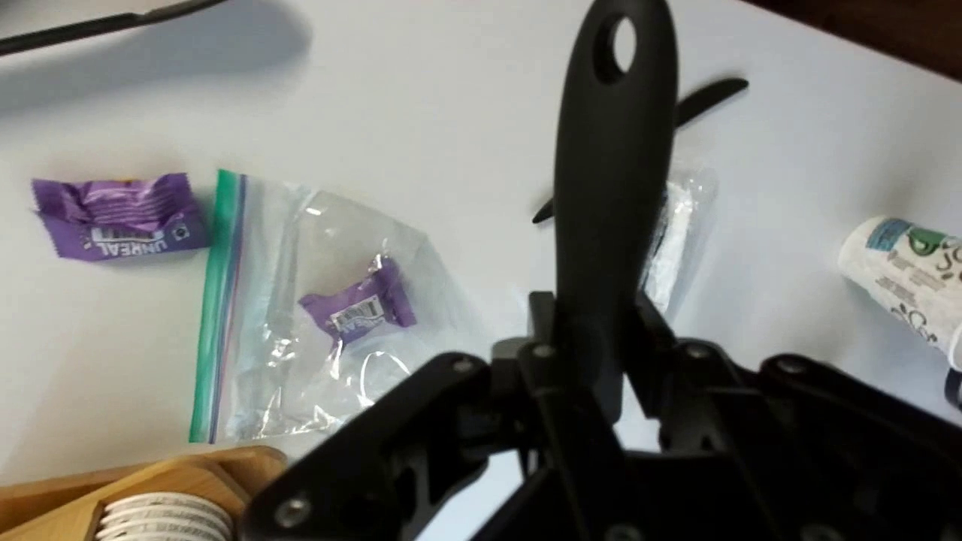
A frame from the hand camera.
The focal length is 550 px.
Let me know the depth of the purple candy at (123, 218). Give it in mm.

279 mm

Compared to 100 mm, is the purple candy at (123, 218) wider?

No

